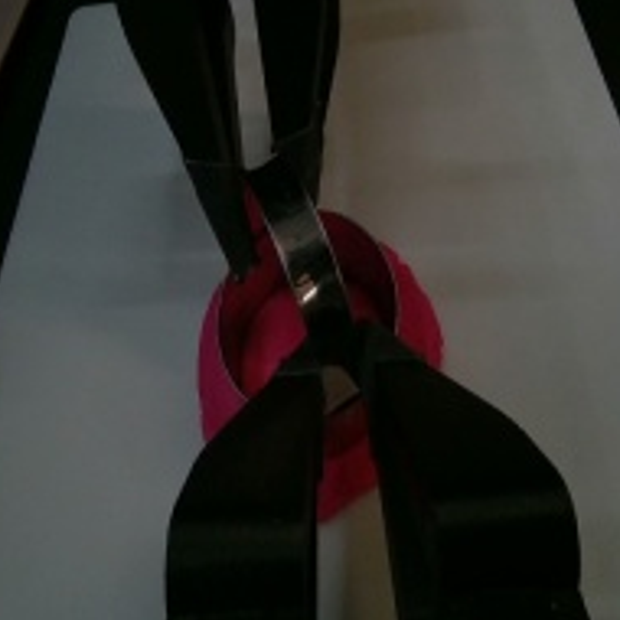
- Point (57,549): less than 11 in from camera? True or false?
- True
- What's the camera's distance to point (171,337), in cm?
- 17.9 cm
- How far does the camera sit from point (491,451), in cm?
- 8.3 cm
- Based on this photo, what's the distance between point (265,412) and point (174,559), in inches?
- 1.4 in
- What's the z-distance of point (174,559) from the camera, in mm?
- 72 mm
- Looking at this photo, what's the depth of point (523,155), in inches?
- 7.6 in
